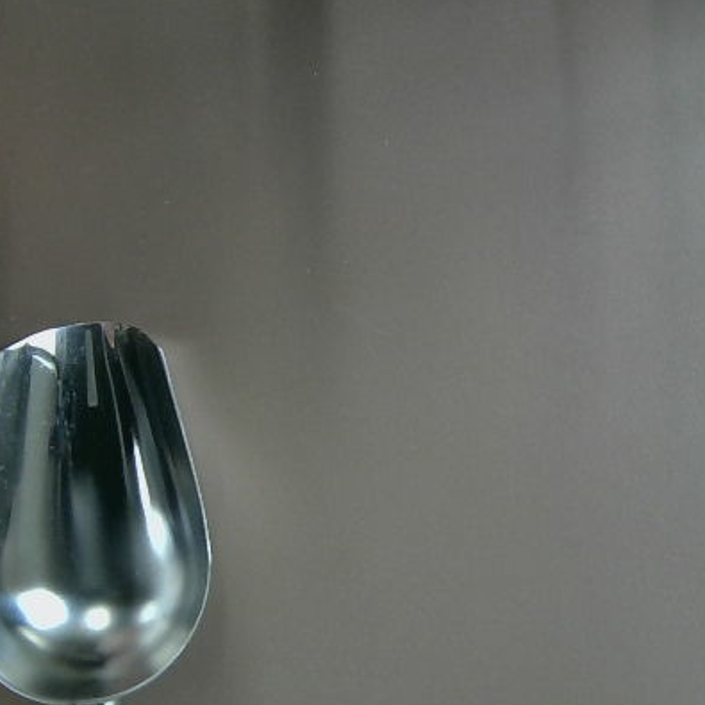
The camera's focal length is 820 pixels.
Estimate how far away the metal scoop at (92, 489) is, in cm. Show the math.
Actual span ≈ 15.3 cm
Opposite edges: (65, 703), (113, 324)
Span in the image = √((113 - 65)² + (703 - 324)²) = 382 px
Depth = focal length × actual span / span in the image = 820 × 15.3 / 382 = 32.8 cm
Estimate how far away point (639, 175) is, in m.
0.371
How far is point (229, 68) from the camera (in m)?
0.359
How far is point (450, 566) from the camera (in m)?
0.373
